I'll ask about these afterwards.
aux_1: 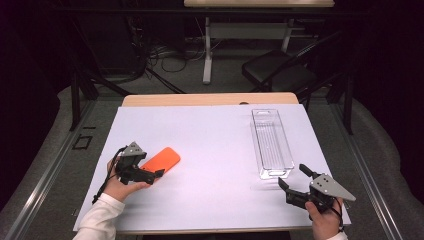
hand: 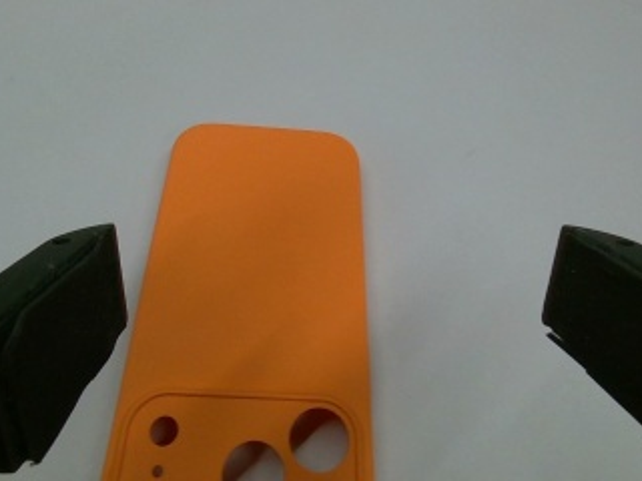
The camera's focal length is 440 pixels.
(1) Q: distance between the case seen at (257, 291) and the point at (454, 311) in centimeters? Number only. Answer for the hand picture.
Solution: 7.4
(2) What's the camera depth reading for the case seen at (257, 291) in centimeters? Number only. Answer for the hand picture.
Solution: 14.6
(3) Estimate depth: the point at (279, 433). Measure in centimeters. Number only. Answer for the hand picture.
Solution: 12.5
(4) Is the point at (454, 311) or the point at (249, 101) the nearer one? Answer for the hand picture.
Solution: point at (454, 311)
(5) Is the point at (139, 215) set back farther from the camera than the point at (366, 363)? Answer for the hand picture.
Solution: yes
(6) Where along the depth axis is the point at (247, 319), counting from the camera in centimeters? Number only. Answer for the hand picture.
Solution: 14.1
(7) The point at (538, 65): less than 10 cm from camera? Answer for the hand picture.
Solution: no
